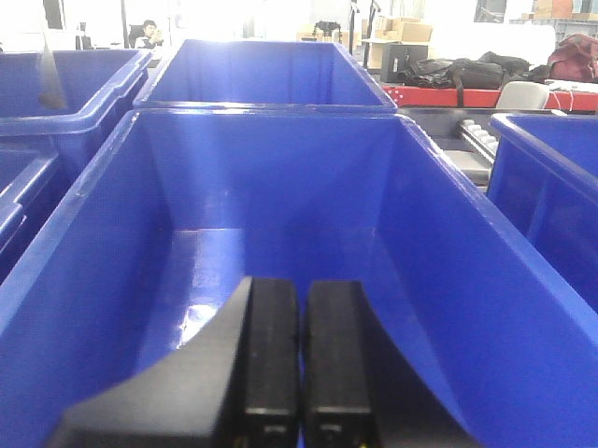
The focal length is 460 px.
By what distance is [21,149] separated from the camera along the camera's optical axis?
44.7 cm

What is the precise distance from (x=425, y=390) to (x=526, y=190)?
0.529 m

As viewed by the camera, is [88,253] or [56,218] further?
[88,253]

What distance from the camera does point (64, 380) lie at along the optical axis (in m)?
0.318

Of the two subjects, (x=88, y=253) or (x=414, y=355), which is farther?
(x=414, y=355)

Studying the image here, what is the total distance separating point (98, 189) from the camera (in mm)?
392

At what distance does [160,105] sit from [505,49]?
269.8cm

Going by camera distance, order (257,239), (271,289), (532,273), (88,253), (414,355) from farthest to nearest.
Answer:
(257,239)
(414,355)
(88,253)
(532,273)
(271,289)

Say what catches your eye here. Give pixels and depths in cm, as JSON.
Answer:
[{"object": "empty blue bin", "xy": [272, 178], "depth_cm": 60.3}]

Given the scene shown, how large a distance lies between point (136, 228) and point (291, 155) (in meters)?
0.210

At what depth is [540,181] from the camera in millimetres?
511

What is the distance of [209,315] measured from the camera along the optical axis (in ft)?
1.598

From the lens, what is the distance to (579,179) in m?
0.439

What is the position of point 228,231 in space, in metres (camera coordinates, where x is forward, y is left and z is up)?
(0.628, 0.083, -0.037)

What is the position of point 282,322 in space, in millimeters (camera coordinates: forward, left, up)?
(99, 1, -26)

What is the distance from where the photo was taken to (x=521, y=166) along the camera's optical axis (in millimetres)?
545

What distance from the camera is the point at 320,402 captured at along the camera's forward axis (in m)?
0.073

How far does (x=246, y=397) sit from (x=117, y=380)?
379 millimetres
